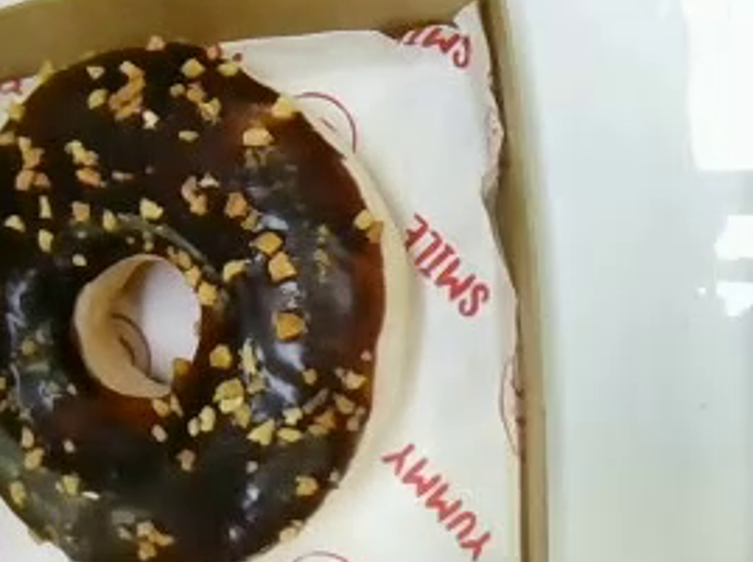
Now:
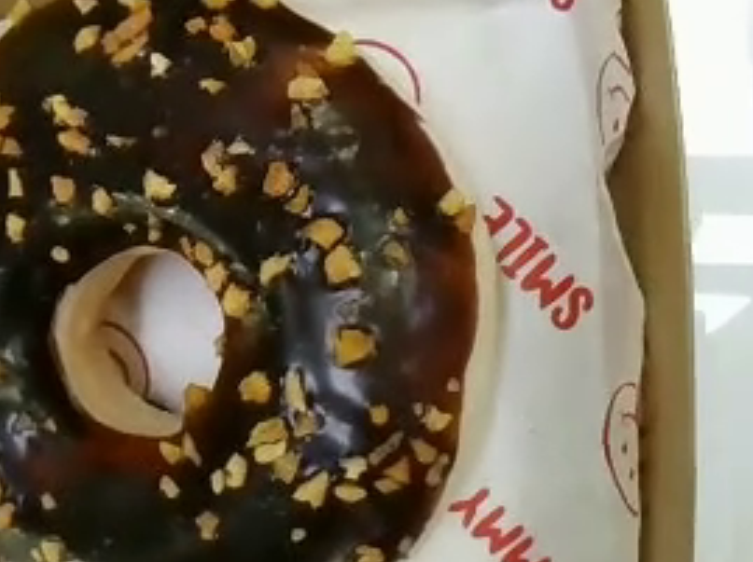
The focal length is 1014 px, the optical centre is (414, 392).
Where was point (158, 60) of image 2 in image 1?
[149, 116]
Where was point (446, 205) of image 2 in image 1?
[359, 222]
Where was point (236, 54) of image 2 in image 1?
[206, 112]
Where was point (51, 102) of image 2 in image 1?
[71, 146]
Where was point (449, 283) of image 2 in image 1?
[362, 280]
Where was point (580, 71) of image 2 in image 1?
[475, 115]
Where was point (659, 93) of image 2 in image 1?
[518, 134]
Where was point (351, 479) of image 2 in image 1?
[290, 424]
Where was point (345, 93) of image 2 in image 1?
[286, 140]
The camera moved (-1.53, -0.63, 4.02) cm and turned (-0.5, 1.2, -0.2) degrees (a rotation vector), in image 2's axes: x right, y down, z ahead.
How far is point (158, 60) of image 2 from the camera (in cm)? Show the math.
Same point in image 1: (149, 116)
Lens distortion: too large to triangulate
Depth ~ 11.3 cm
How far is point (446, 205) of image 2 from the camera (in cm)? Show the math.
Same point in image 1: (359, 222)
Lens distortion: small
Corrected for the turn = (359, 222) rotated by (0.5, -1.2, 0.2) degrees = (338, 212)
Disparity in x = 338 - 446 = -108 px
Pixels from centre = 338 - 414 = -76 px
Depth = (focal length * move right - pixels from centre * move ahead) / disparity = (1014 * (-1.53) - (-76) * 4.02) / (-108) = (-1551.42 - (-305.52)) / (-108) = -1245.9 / (-108) = 11.5 cm
